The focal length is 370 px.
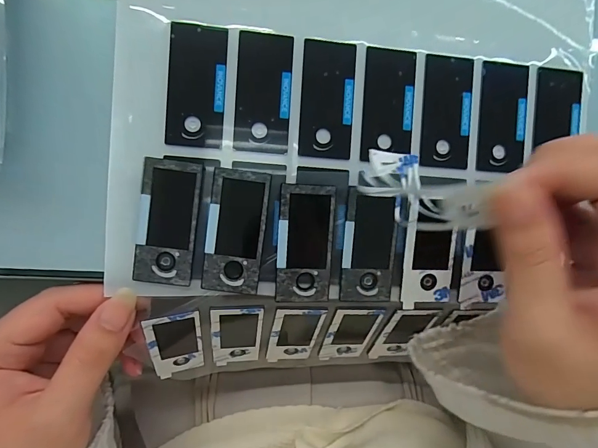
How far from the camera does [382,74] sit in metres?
0.19

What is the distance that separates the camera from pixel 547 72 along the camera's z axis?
0.678 feet

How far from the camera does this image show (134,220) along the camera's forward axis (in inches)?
6.91

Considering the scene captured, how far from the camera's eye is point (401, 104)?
0.644 feet

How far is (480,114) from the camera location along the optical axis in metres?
0.20

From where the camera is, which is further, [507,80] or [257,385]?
[257,385]

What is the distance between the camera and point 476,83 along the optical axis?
0.661ft

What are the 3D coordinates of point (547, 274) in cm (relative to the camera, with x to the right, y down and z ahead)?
(9.2, 1.9, 13.9)

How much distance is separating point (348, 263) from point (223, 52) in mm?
123

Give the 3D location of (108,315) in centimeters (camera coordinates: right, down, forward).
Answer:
(-9.1, 4.4, 17.4)

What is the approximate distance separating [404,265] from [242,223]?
8.7 cm

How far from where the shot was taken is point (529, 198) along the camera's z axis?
0.14 meters

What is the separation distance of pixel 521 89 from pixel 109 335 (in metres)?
0.25

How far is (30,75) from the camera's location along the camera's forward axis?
176 millimetres

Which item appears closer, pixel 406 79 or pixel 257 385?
pixel 406 79

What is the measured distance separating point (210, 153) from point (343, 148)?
0.223 ft

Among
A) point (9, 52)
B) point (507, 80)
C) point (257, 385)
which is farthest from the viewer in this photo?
point (257, 385)

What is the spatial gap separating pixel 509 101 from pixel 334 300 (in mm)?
145

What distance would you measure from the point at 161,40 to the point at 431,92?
0.460ft

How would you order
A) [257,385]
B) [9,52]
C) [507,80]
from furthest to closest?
[257,385] → [507,80] → [9,52]

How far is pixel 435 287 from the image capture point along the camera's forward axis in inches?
7.78

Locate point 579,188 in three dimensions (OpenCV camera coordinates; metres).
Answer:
(0.100, -0.013, 0.134)

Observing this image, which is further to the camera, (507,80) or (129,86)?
(507,80)
